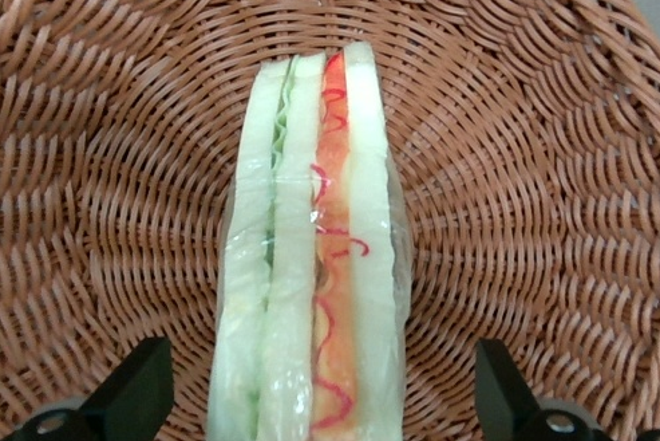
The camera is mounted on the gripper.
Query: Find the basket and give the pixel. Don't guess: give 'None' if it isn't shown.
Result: <565, 189>
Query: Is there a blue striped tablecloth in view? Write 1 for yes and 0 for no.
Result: 0
